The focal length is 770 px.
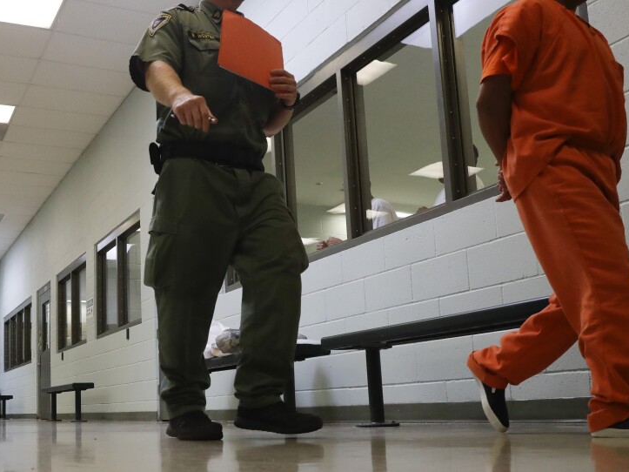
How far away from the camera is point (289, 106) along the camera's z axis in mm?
2486

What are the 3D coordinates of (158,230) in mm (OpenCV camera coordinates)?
(-448, -16, 2217)

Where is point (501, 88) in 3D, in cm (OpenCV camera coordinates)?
(47, -37, 196)

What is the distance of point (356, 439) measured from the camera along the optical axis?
223cm

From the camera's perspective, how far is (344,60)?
4490 mm

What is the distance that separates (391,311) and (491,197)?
2.91 feet

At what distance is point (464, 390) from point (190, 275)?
1619 mm

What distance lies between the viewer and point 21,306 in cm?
1342

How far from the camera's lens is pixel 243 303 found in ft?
7.59

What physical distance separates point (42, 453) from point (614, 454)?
1512 mm

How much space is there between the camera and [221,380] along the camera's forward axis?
5.82 m

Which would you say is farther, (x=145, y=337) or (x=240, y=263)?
(x=145, y=337)

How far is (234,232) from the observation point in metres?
2.28

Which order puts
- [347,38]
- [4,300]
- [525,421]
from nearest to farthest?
[525,421]
[347,38]
[4,300]

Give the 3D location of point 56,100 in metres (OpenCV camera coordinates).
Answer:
(-2.64, -1.39, 7.89)

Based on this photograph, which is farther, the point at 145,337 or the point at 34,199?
the point at 34,199

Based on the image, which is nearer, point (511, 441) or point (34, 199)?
point (511, 441)

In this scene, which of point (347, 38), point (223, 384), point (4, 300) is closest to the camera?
point (347, 38)

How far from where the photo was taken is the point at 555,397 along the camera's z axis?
9.58 feet

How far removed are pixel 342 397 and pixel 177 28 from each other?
254cm

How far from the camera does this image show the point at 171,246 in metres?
2.21

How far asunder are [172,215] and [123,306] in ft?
20.0

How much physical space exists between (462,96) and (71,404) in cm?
777
